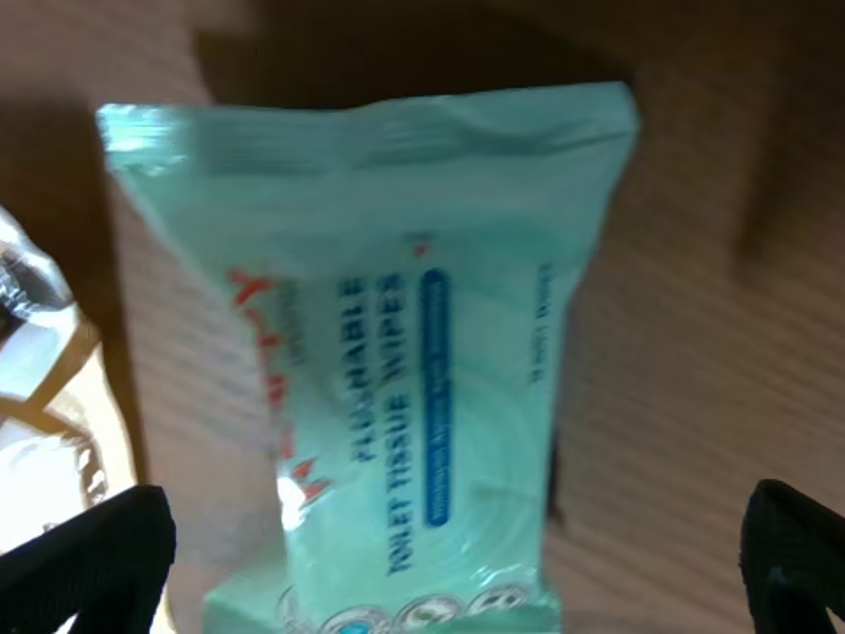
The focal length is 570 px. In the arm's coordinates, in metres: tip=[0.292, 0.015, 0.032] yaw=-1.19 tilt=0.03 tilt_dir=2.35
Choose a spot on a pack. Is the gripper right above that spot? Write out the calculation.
Pack: at (388, 353)
Spot straight below the gripper: (425, 489)
Gap right in the picture ≈ -0.007 m
Gap up in the picture ≈ 0.026 m
Picture right, in the arm's axes = (cos(yaw), sin(yaw)) = (cos(-1.19), sin(-1.19)) = (0.372, -0.928)
Picture up, in the arm's axes = (-sin(yaw), cos(yaw)) = (0.928, 0.372)
Move = gap right · picture right + gap up · picture up = -0.007 · (0.372, -0.928) + 0.026 · (0.928, 0.372) = (0.022, 0.016) m
Goal = tip + move = (0.292, 0.015) + (0.022, 0.016) = (0.314, 0.031) m
Length of the move = √(0.022² + 0.016²) = 0.027 m
Lined up (within 0.02 m)? 0.027 ≥ 0.02, so no
